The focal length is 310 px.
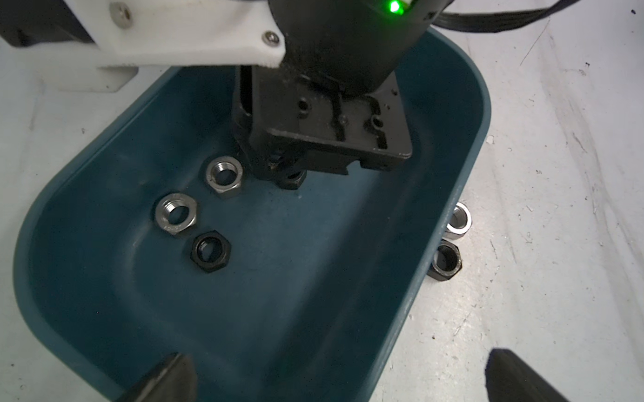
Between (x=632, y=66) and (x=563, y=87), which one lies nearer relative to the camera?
(x=563, y=87)

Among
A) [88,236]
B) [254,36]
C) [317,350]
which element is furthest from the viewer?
[317,350]

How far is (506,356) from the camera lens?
86 millimetres

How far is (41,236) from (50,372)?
0.079 m

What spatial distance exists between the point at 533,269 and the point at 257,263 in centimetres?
20.0

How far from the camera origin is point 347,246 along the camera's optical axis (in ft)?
0.692

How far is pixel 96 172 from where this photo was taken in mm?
155

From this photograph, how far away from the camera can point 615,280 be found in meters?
0.240

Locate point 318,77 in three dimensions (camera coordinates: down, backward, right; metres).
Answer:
(-0.044, -0.117, -0.001)

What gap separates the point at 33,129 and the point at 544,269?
36.3 cm

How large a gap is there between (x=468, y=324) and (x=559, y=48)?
280 millimetres

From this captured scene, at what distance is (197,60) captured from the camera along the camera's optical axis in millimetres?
106

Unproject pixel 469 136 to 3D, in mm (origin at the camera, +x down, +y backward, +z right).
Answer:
(-38, -192, 92)

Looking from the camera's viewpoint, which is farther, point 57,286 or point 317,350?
point 317,350

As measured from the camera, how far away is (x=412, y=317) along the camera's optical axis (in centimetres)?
20.6

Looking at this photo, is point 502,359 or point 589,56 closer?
point 502,359

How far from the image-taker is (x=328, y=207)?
0.712 ft

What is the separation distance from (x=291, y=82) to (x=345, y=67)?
21 millimetres

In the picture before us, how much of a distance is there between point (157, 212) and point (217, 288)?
0.056 m

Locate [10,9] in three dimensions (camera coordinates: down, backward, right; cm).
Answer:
(-5.8, -9.9, -10.0)

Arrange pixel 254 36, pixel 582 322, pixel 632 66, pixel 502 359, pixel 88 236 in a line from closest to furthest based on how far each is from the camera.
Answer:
pixel 502 359 → pixel 254 36 → pixel 88 236 → pixel 582 322 → pixel 632 66

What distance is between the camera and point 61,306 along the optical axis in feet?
0.444

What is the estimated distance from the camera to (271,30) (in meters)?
0.108
